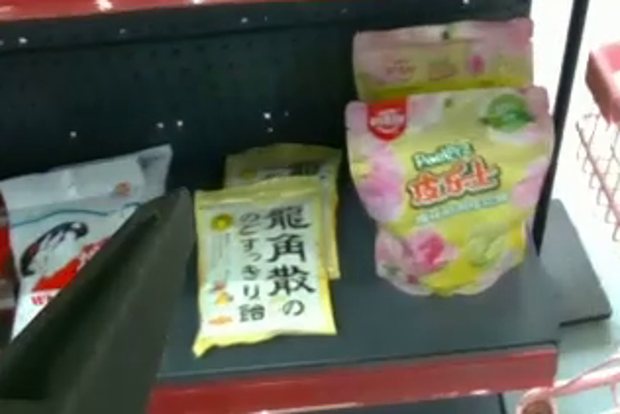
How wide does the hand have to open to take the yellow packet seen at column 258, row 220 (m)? 0.120
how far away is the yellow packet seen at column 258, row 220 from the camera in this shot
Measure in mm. 666
